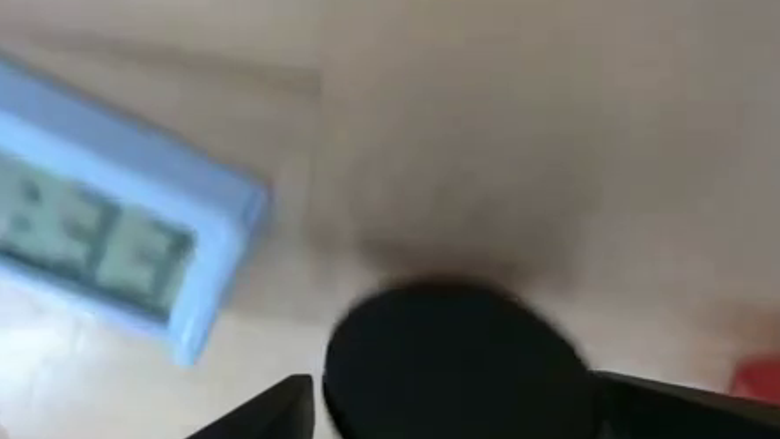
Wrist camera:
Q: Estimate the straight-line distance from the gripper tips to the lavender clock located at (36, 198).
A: Distance is 3.1 inches.
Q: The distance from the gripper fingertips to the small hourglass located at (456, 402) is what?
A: The small hourglass located at (456, 402) is 0.7 inches away.
